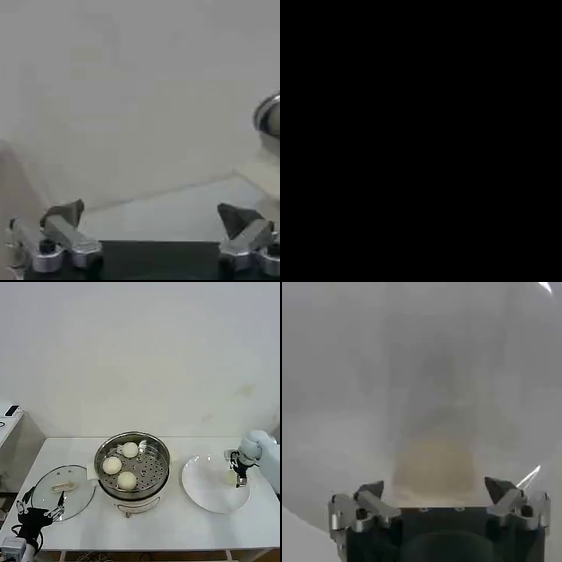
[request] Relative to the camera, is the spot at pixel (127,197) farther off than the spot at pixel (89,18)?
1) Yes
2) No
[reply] 1
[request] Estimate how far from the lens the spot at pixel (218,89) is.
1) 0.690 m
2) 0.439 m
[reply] 1
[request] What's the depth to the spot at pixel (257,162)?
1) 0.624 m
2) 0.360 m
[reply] 2
